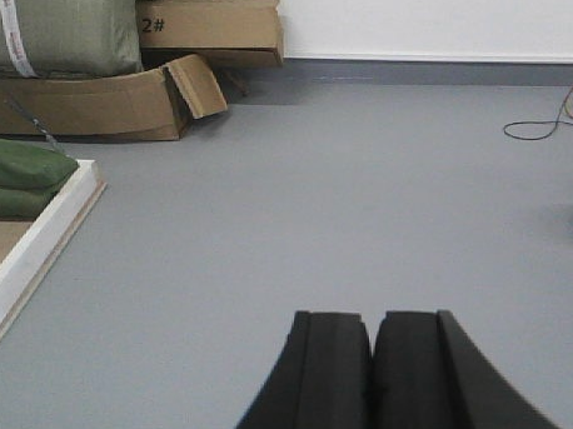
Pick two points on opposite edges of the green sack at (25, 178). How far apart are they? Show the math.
Physical span ~ 20.3 cm
Edges: (25, 144), (25, 218)
Span in the image = 218 - 144 = 74 px
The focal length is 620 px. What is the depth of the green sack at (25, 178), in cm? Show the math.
Depth = focal length * physical span / span in the image = 620 * 20.3 / 74 = 170.1 cm
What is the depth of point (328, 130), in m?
2.27
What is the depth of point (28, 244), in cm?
149.6
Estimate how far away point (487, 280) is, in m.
1.55
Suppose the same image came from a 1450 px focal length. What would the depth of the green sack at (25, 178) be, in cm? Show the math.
Depth = focal length * physical span / span in the image = 1450 * 20.3 / 74 = 397.8 cm
